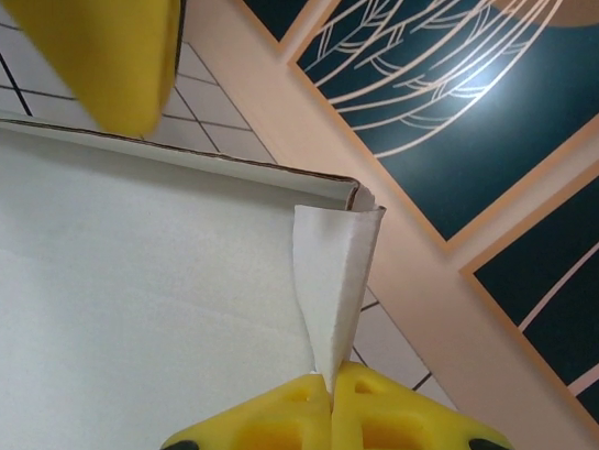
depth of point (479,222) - 44.9 cm
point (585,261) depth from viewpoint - 39.3 cm
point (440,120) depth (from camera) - 47.0 cm
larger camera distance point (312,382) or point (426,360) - point (426,360)
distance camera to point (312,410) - 7.1 cm
